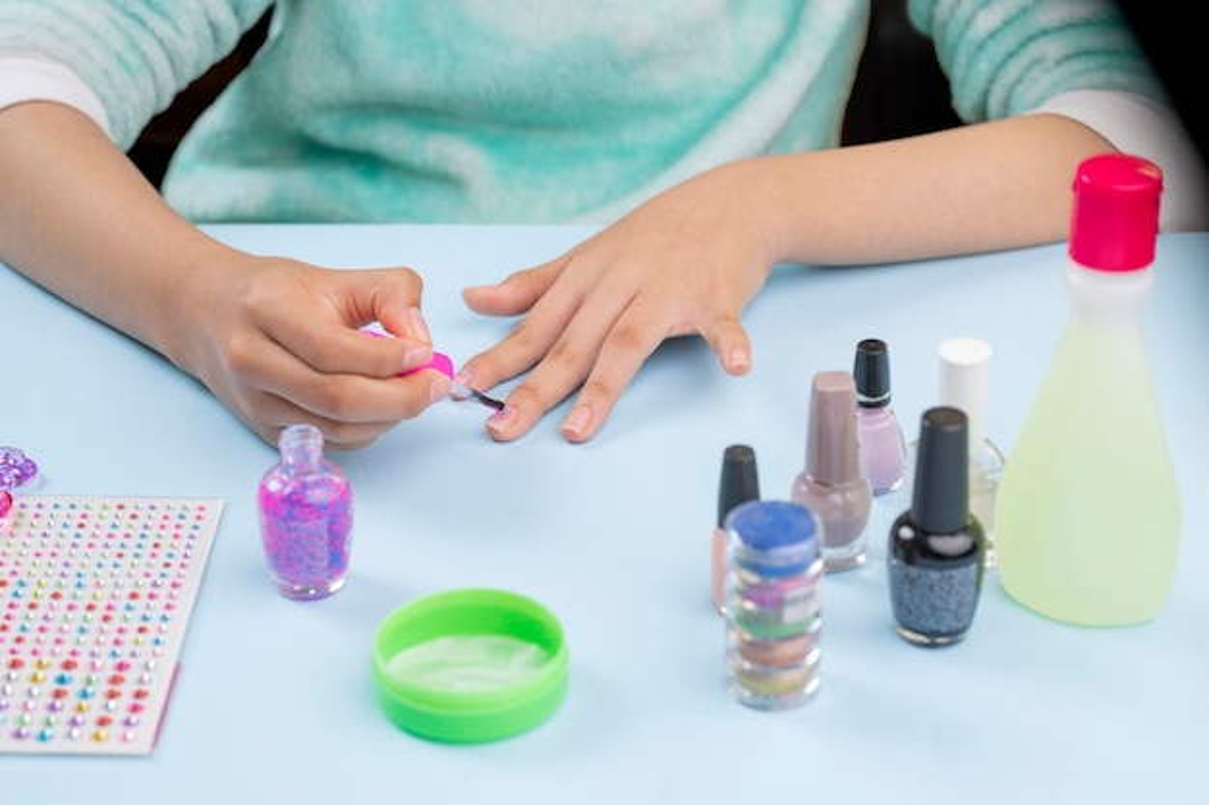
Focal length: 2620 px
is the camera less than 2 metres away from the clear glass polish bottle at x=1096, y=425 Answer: Yes
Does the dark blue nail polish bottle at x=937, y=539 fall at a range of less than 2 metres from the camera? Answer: Yes
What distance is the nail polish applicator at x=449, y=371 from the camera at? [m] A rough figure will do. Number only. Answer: 1.01
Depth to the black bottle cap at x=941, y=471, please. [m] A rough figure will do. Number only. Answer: 0.87
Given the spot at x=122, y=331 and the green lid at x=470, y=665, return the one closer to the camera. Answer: green lid at x=470, y=665
